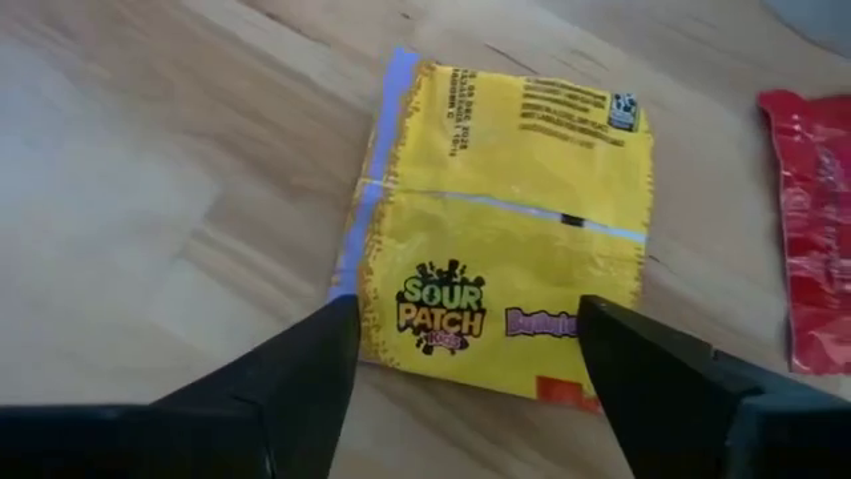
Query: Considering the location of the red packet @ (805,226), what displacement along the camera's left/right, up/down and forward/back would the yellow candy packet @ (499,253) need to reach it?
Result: 87 millimetres right, then 7 millimetres up, then 11 millimetres forward
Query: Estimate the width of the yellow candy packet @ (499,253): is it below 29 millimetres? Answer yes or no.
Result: No
